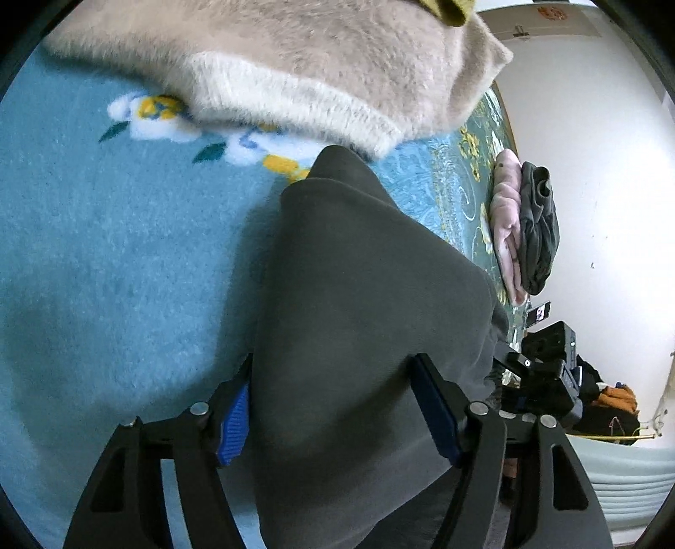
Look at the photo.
From where the picture was taken, the point at 228,188 is about 12.0 centimetres away.
The distance from the camera to the point at 319,286 is 10.3 centimetres.
The z-distance from the camera to the point at 498,332 is 18.7 centimetres.
As the crow flies, the point at 368,156 to the point at 510,144 is 92.0 centimetres.
From the camera's viewpoint, the closer of the point at 368,156 and the point at 123,291 is the point at 123,291.
The image puts the point at 510,144 at a depth of 69.5 centimetres.
